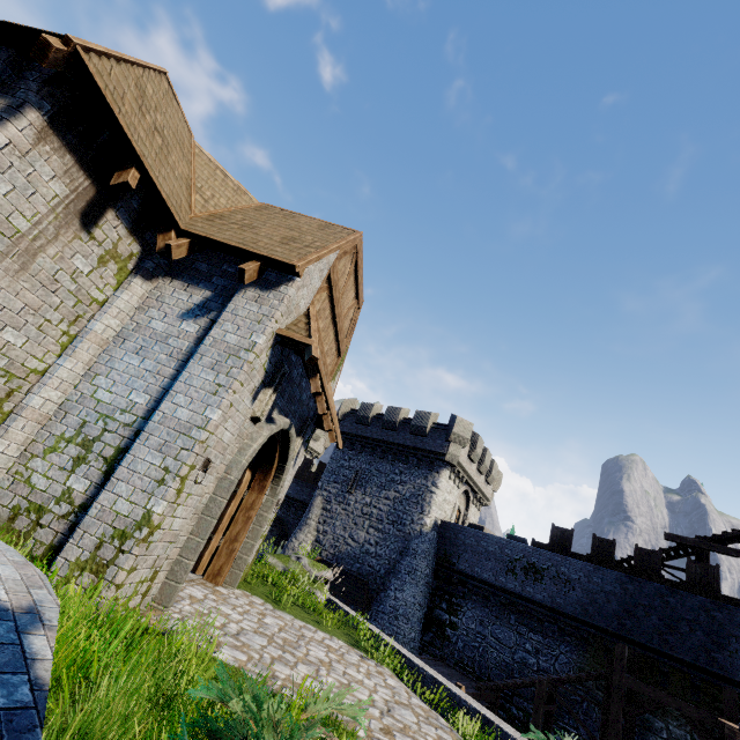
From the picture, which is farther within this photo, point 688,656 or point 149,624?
point 688,656

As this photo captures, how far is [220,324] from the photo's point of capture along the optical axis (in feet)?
21.7

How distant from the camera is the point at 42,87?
4.93 metres

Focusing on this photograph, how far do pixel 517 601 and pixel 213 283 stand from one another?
21832 millimetres

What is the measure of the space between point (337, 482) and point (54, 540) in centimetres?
2416

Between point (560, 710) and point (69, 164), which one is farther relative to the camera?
point (560, 710)

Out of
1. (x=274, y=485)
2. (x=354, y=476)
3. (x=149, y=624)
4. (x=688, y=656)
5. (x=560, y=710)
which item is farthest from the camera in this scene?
(x=354, y=476)

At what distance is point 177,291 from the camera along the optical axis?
7.18m

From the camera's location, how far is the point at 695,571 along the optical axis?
17062 millimetres

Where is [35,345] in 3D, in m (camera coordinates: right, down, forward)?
(-5.29, -0.39, 5.85)

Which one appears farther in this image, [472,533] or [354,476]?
[354,476]

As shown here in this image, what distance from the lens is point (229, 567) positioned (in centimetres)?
911

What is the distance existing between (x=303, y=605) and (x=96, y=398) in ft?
28.5

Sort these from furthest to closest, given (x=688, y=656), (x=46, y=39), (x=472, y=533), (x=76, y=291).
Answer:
(x=472, y=533)
(x=688, y=656)
(x=76, y=291)
(x=46, y=39)

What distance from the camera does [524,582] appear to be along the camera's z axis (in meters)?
20.1

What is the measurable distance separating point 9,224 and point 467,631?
82.7 ft

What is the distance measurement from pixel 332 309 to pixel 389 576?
770 inches

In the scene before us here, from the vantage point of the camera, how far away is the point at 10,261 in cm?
516

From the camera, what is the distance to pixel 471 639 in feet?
67.3

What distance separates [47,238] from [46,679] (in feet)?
18.8

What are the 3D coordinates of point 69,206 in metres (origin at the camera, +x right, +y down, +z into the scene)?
(-4.58, -2.50, 5.64)

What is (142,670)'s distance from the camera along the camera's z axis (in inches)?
134

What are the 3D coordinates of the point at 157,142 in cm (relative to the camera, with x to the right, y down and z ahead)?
(-394, -422, 687)
